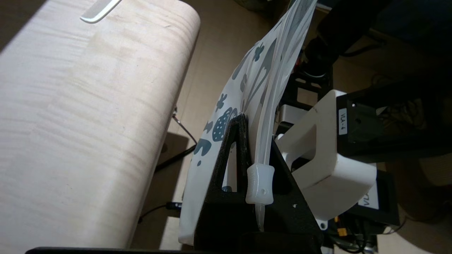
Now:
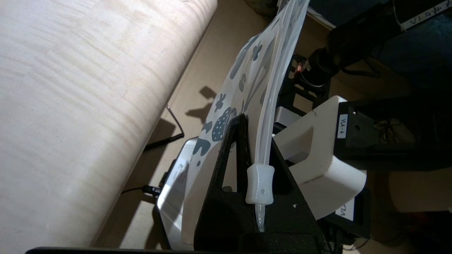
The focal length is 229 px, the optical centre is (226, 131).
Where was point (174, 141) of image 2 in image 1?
[190, 153]
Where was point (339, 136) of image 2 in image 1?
[340, 132]
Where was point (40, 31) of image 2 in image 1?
[37, 88]
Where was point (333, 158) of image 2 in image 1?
[338, 156]
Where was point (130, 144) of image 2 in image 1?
[136, 177]
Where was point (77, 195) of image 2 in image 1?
[93, 236]
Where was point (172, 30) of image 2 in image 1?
[159, 58]
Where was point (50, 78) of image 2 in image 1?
[53, 130]
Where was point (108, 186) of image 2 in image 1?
[121, 222]
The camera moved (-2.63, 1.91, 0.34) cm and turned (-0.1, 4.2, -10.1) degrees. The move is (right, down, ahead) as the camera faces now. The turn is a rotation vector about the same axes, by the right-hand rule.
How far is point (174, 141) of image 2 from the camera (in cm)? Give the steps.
Match in image 1: (190, 153)
Lens distortion: small
Without the rotation = (190, 153) rotated by (0.1, -4.2, 10.1) degrees = (169, 145)
Parallax in x = 169 - 174 = -5 px, too small to triangulate
Depth by eye ≈ 109.3 cm
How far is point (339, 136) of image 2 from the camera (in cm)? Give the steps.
Match in image 1: (340, 132)
Lens distortion: small
Without the rotation = (340, 132) rotated by (0.1, -4.2, 10.1) degrees = (318, 149)
Parallax in x = 318 - 339 = -21 px
Pixels from centre = 318 - 226 = 92 px
Depth = (focal length · move right - pixels from centre · move ahead) / parallax = (229 · (-2.63) - 92 · 0.34) / (-21) = (-602.27 - 31.28) / (-21) = -633.55 / (-21) = 30.2 cm
